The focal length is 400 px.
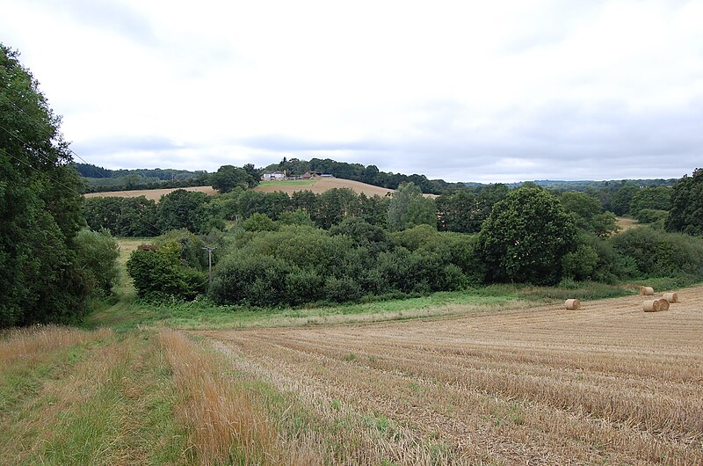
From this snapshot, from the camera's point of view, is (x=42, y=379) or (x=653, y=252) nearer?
(x=42, y=379)

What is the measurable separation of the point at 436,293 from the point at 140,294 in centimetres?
3072

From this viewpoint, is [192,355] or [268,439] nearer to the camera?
[268,439]

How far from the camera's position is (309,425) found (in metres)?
5.03

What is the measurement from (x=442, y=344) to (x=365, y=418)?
9961 millimetres

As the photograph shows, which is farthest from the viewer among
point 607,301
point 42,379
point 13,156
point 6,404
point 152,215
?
point 152,215

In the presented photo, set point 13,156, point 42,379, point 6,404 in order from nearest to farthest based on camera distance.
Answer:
point 6,404
point 42,379
point 13,156

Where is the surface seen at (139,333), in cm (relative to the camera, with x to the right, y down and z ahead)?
(-995, 472, 1875)

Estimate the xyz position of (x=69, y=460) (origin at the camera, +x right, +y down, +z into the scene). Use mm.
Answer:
(-3215, 2593, 4566)

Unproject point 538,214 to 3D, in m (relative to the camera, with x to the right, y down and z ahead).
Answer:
(20.04, -1.93, 42.94)

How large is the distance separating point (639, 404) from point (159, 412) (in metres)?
7.36

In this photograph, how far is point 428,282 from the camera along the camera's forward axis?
44.7m

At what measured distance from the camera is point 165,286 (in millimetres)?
40844

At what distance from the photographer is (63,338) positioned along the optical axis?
14.9m

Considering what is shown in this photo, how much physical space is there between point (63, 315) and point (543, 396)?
29.3 m

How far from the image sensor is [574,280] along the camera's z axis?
142 ft

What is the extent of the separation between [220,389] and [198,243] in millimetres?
52604

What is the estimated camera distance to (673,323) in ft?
65.4

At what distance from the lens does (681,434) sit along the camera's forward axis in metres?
5.23

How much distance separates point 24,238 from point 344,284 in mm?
26266

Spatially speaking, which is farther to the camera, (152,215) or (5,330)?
(152,215)

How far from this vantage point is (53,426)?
5652mm

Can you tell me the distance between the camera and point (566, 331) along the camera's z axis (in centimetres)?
1948
